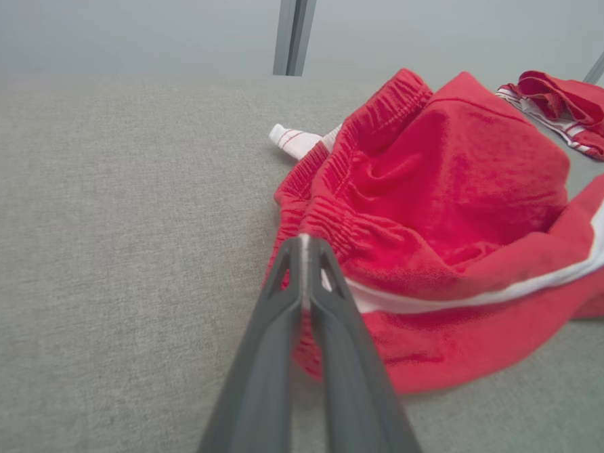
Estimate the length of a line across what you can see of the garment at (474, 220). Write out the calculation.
Actual size: about 14.1 cm
Edges: (364, 105), (568, 319)
Apparent size = sqrt((568 - 364)^2 + (319 - 105)^2) = 296 px
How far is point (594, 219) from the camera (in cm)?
17.0
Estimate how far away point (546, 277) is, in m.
0.140
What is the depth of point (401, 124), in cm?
16.8
